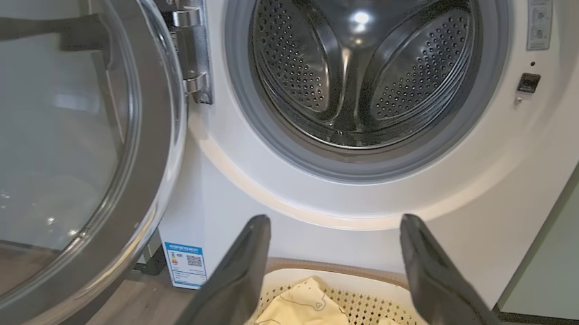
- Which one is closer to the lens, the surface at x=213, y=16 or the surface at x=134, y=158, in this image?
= surface at x=134, y=158
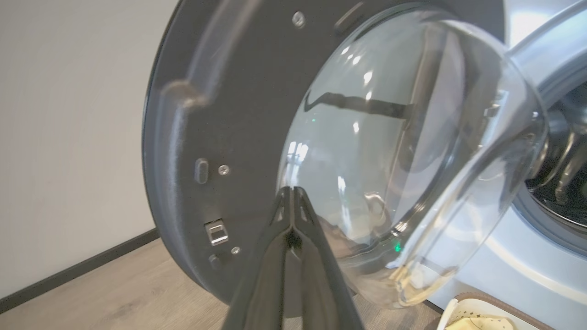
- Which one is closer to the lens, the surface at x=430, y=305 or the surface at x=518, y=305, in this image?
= surface at x=518, y=305
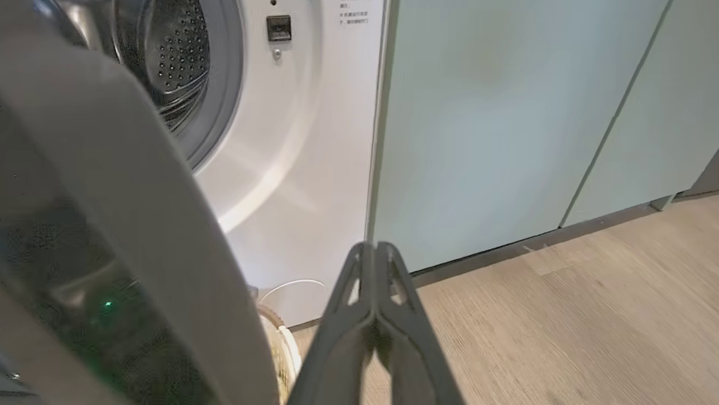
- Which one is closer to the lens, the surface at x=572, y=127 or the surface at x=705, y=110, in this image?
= surface at x=572, y=127
